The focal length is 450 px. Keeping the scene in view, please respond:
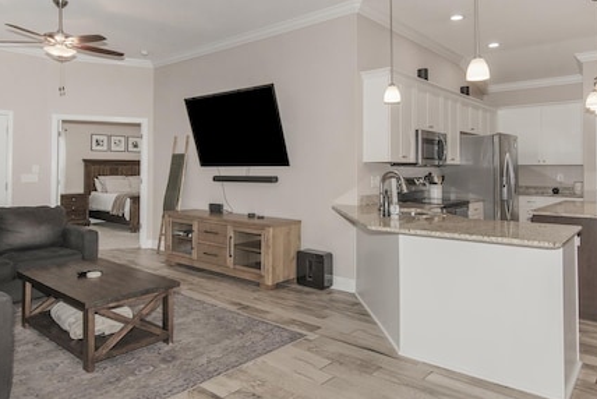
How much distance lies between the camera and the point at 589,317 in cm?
385

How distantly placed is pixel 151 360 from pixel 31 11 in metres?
3.94

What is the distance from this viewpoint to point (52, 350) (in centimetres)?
325

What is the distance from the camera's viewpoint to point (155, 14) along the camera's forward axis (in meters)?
4.79

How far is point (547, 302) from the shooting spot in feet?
8.29

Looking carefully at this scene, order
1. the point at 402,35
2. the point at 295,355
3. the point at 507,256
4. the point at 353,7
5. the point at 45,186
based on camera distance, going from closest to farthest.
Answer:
the point at 507,256, the point at 295,355, the point at 353,7, the point at 402,35, the point at 45,186

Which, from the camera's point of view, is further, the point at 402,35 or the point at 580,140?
the point at 580,140

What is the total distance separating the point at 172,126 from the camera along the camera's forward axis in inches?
263

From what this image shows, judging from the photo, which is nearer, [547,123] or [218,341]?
[218,341]

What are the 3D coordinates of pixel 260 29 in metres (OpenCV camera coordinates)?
(-0.46, -2.03, 5.21)

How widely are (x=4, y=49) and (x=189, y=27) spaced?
2.63m

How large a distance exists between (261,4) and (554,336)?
380cm

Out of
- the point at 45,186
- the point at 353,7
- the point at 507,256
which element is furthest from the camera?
the point at 45,186

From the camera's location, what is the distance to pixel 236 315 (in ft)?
13.0

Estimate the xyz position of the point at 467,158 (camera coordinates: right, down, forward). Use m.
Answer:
(2.37, -0.58, 6.20)

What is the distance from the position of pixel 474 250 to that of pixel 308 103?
108 inches

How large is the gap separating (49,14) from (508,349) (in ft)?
17.4

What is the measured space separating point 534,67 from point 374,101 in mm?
3719

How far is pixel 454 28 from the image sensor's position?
5.17 m

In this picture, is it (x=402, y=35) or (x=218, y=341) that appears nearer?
(x=218, y=341)

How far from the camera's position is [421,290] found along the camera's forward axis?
3.01m

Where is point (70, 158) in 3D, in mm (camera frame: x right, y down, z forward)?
(-5081, -940, 10030)

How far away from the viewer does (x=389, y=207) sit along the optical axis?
148 inches
